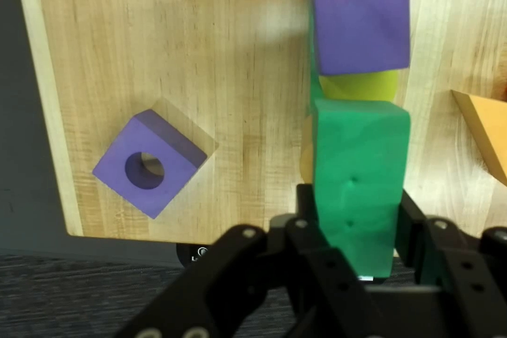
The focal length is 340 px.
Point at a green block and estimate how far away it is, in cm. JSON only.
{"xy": [360, 127], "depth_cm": 14.0}
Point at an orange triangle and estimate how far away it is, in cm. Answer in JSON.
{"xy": [506, 125], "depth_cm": 29.7}
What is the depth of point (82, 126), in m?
0.358
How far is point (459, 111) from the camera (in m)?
0.333
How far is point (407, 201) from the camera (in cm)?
14.8
